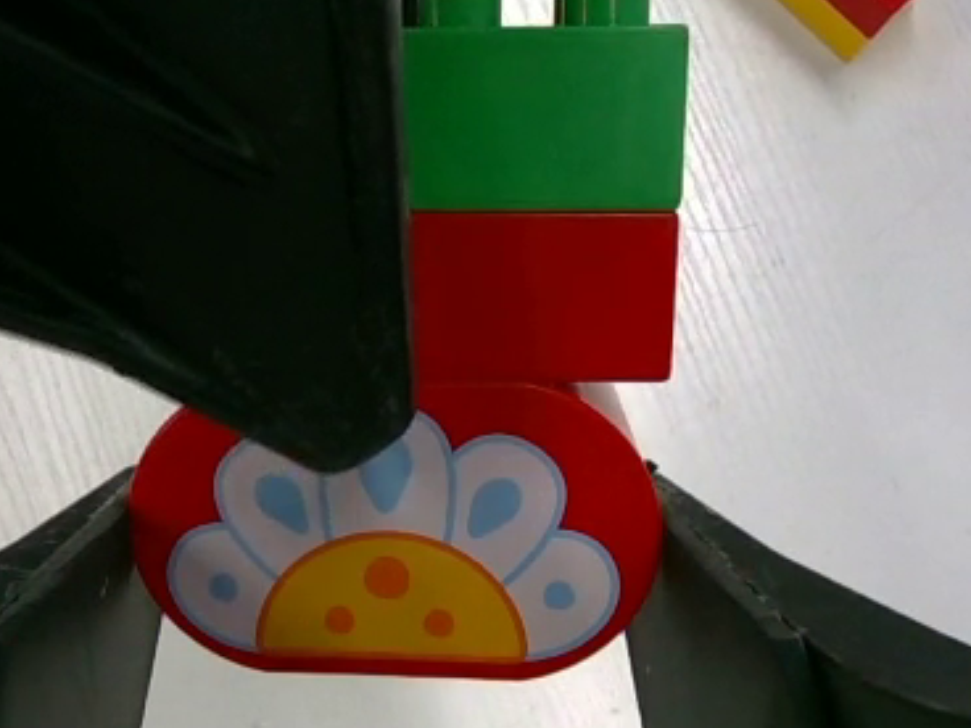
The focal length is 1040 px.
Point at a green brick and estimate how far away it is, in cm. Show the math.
Position in the image: (560, 114)
Edges: (546, 27), (546, 209)
Apparent size = 209 - 27 = 182 px
Physical size ≈ 1.9 cm
Depth = focal length × physical size / apparent size = 1040 × 1.9 / 182 = 10.9 cm
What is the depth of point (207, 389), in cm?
9.2
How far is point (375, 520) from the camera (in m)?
0.12
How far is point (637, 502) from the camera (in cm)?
11.8
